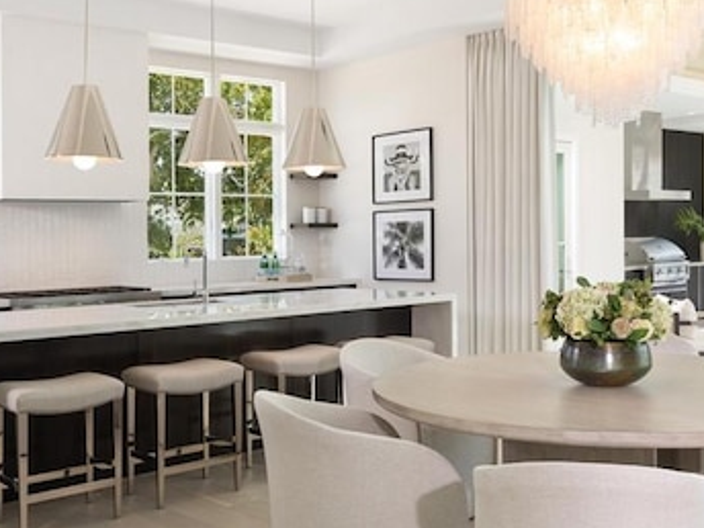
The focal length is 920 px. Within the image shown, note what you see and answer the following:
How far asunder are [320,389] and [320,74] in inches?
141

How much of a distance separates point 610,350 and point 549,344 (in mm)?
4229

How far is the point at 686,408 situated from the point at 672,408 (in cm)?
4

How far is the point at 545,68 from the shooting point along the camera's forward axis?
3.82 metres

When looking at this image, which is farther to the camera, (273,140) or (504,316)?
(273,140)

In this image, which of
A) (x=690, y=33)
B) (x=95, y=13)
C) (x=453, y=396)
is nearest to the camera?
(x=453, y=396)

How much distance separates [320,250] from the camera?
317 inches

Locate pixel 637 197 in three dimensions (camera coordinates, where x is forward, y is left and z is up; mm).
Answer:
(9924, -3044, 708)

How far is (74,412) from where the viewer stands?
410 cm

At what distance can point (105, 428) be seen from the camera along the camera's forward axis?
4.46 m

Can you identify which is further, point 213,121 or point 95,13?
point 95,13

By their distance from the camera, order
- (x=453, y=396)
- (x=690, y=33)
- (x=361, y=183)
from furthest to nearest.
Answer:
(x=361, y=183) → (x=690, y=33) → (x=453, y=396)

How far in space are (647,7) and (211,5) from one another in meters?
3.89

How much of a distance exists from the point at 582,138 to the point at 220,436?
15.9 feet

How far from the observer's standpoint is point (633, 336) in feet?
9.29

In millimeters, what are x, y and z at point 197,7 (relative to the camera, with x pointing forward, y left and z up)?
(6754, 1130, 1874)

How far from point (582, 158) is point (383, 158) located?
210 cm

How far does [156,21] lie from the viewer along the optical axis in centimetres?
657

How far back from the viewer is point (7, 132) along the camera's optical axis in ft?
19.3

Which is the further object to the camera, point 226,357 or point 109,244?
point 109,244

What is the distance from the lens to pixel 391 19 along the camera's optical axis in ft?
22.5

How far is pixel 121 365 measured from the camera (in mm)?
4418

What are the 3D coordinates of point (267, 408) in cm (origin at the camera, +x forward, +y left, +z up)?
(268, 25, -42)
